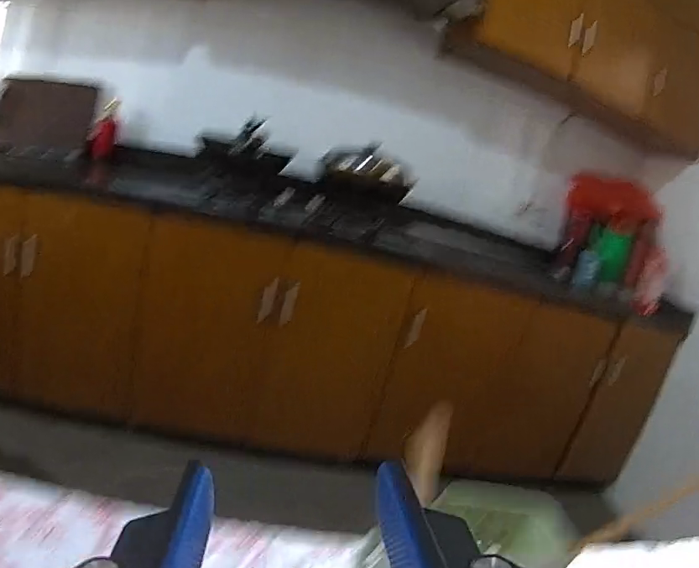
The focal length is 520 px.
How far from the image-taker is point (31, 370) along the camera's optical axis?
4.308ft

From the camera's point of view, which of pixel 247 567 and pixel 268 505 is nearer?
pixel 247 567

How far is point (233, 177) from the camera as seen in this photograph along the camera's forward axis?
59.51 inches

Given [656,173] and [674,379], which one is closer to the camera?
[674,379]

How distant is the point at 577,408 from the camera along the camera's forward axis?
5.517ft

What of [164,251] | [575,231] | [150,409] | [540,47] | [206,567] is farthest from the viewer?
[575,231]

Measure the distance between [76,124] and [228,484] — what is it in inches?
52.80

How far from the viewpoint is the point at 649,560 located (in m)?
0.512

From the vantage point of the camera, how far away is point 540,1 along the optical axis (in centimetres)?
148.8

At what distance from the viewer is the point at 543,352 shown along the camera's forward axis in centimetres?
159.3

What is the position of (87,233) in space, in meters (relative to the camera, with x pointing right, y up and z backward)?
(-0.689, 0.150, -1.247)

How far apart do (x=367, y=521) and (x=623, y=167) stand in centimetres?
186.4

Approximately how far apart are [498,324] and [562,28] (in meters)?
1.051

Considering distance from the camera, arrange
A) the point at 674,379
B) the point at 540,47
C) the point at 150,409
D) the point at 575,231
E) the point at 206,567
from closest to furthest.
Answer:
the point at 206,567 → the point at 150,409 → the point at 540,47 → the point at 674,379 → the point at 575,231

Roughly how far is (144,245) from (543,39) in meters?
1.424

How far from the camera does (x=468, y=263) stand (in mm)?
1547

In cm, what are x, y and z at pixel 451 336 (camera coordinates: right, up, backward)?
(30.4, -15.3, -151.8)

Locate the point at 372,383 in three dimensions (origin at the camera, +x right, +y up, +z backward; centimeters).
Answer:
(6.9, -29.5, -151.7)

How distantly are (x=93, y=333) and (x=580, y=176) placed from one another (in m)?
1.936

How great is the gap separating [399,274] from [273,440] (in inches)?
24.73

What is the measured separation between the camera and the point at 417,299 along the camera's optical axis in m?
1.467

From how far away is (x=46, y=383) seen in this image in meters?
1.333

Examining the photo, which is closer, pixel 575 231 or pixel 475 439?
pixel 475 439
